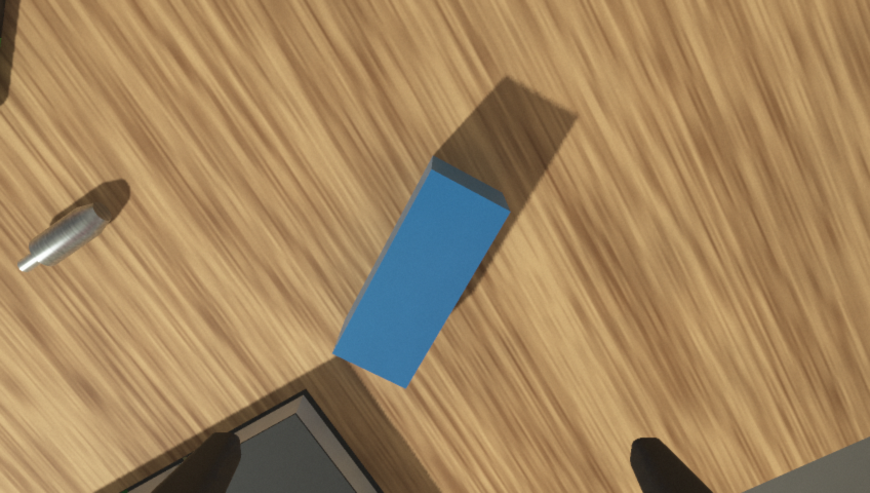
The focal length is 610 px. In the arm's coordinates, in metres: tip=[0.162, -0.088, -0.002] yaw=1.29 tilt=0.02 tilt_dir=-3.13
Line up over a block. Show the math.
Block: at (421, 272)
Where the gripper would land: (438, 289)
Offset right in the picture ≈ -0.007 m
Offset up in the picture ≈ 0.006 m
Picture right, in the arm's axes = (cos(yaw), sin(yaw)) = (cos(1.29), sin(1.29)) = (0.277, 0.961)
Picture up, in the arm's axes = (-sin(yaw), cos(yaw)) = (-0.961, 0.277)
Move = offset right × picture right + offset up × picture up = -0.007 × (0.277, 0.961) + 0.006 × (-0.961, 0.277) = (-0.008, -0.005) m
New position = tip + move = (0.162, -0.088) + (-0.008, -0.005) = (0.154, -0.093) m
Distance to move = √((-0.008)² + (-0.005)²) = 0.009 m
Lined up before moving (within 0.02 m)? 0.009 < 0.02, so yes
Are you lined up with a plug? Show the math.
Plug: at (66, 236)
Where the gripper would land: (438, 289)
Offset right in the picture ≈ -0.133 m
Offset up in the picture ≈ 0.011 m
Picture right, in the arm's axes = (cos(yaw), sin(yaw)) = (cos(1.29), sin(1.29)) = (0.277, 0.961)
Picture up, in the arm's axes = (-sin(yaw), cos(yaw)) = (-0.961, 0.277)
Move = offset right × picture right + offset up × picture up = -0.133 × (0.277, 0.961) + 0.011 × (-0.961, 0.277) = (-0.047, -0.125) m
New position = tip + move = (0.162, -0.088) + (-0.047, -0.125) = (0.115, -0.213) m
Distance to move = √((-0.047)² + (-0.125)²) = 0.134 m
Lined up (within 0.02 m)? 0.134 ≥ 0.02, so no
